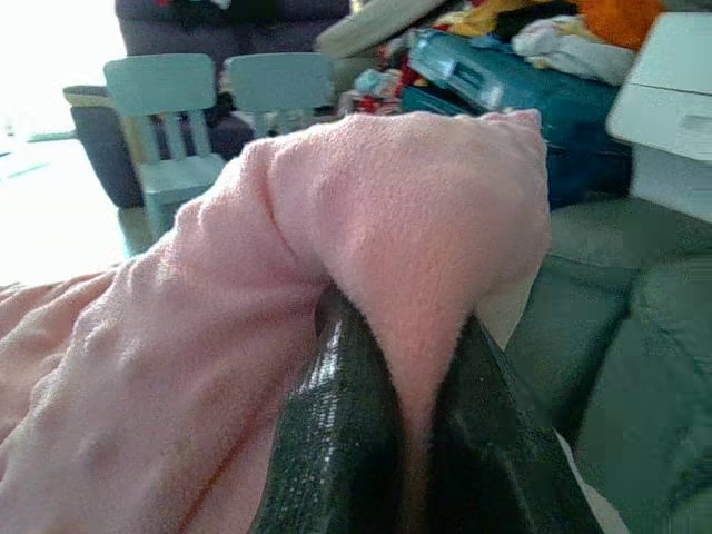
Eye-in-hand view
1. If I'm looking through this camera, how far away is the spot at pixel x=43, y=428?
9.9 cm
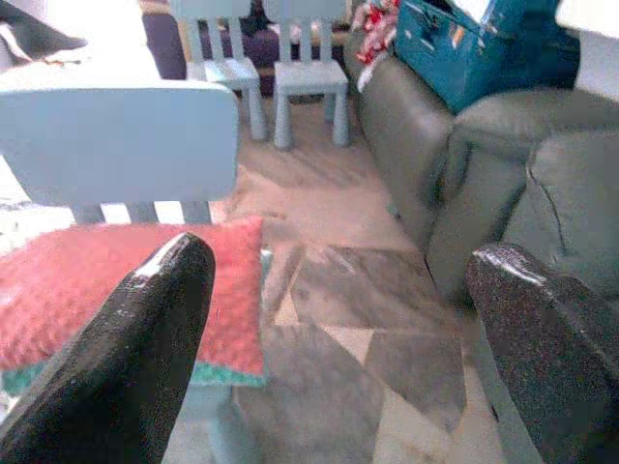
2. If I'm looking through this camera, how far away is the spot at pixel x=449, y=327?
101.4 cm
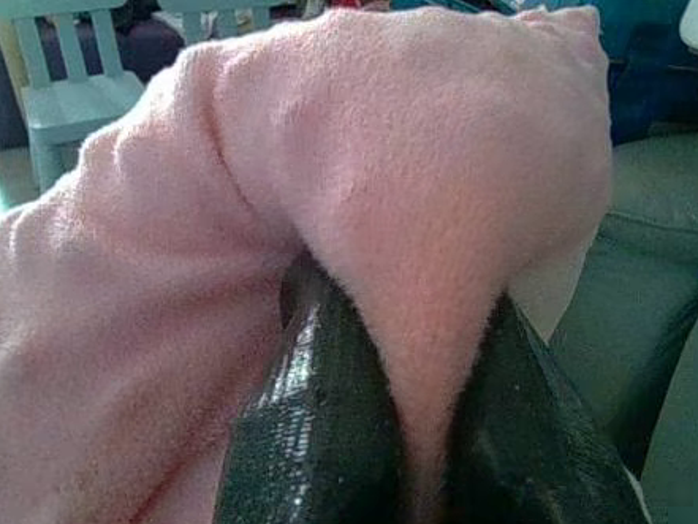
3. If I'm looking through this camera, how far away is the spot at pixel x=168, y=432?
9.5 cm
